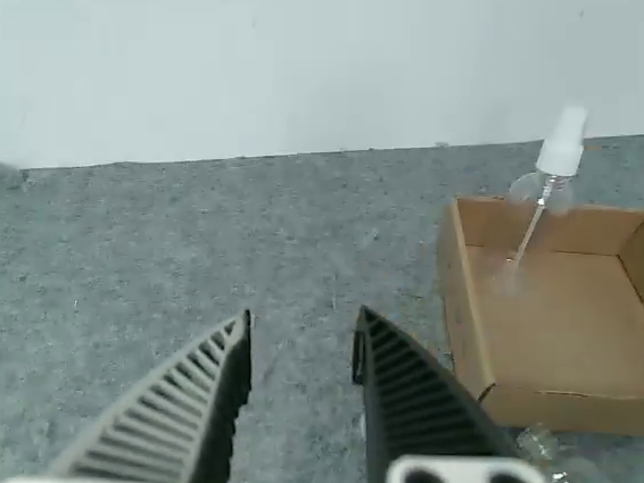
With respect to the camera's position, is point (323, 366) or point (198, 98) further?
point (198, 98)

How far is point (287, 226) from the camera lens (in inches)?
18.21

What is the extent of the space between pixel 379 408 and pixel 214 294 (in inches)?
12.67

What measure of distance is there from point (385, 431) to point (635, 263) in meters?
0.422

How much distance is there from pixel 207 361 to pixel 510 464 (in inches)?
2.33

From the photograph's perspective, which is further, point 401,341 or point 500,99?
point 500,99

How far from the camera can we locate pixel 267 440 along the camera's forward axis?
0.315m

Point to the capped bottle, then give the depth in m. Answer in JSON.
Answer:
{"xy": [544, 190], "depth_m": 0.362}

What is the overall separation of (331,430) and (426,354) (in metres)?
0.234

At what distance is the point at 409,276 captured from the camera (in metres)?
0.425

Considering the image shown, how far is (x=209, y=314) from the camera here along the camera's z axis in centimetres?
38.6

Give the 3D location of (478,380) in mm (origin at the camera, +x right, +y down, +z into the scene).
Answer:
(93, 83, 310)

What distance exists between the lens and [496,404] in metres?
0.313

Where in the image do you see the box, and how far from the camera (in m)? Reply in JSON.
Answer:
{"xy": [464, 310], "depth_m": 0.345}

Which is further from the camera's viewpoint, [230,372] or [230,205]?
[230,205]

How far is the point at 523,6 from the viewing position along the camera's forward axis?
1.597ft

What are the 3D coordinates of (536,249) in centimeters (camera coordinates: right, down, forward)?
(18.4, 0.7, 44.8)

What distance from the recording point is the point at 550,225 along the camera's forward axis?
392 mm

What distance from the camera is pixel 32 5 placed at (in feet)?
1.395
